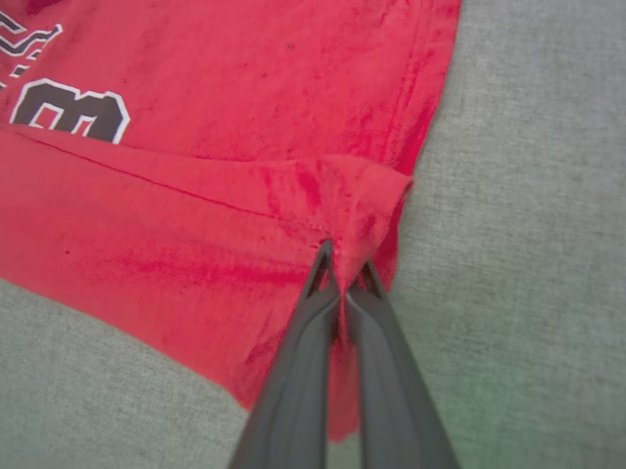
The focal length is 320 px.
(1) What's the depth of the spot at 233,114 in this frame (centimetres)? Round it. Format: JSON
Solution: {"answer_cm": 15}
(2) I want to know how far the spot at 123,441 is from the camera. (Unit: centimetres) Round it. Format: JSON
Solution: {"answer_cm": 13}
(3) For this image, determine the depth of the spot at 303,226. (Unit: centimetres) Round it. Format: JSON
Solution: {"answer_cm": 12}
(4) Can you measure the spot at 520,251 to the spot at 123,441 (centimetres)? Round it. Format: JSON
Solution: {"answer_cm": 17}
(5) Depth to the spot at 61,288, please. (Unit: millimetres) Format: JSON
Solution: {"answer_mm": 149}
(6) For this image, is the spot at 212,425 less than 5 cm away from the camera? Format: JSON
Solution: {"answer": false}
